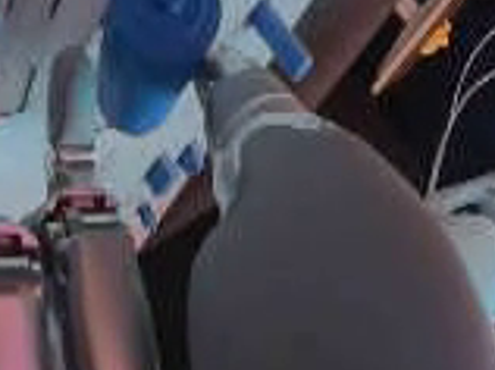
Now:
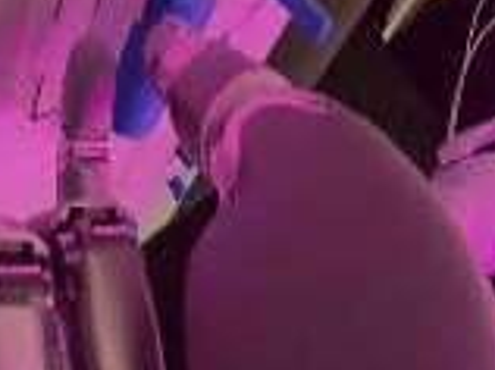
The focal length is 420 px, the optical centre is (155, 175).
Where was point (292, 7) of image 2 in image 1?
[274, 44]
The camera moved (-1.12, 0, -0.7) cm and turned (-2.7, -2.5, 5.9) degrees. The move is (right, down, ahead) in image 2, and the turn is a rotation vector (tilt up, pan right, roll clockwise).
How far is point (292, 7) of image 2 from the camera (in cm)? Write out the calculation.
In image 1: (274, 44)
Lens distortion: too large to triangulate
Depth ≈ 23.7 cm
